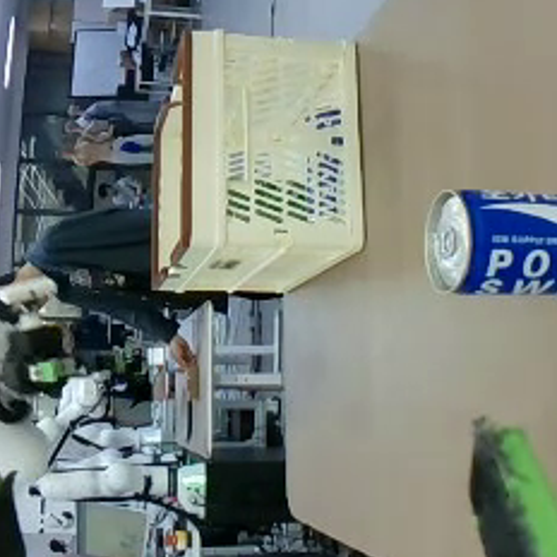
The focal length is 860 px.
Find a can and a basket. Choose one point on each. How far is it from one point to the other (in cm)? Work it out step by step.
Can: pixel (490, 243), depth ~ 40.7 cm
Basket: pixel (258, 138), depth ~ 95.2 cm
Gap in the image plane ~ 15.3 cm
Depth gap = 95.2 - 40.7 = 54.5 cm
Total distance = sqrt(gap in the image plane**2 + depth gap**2) = sqrt(15.3**2 + 54.5**2) = 56.6 cm
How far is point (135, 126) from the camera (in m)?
4.921
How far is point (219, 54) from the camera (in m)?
0.961
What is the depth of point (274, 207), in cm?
94.4
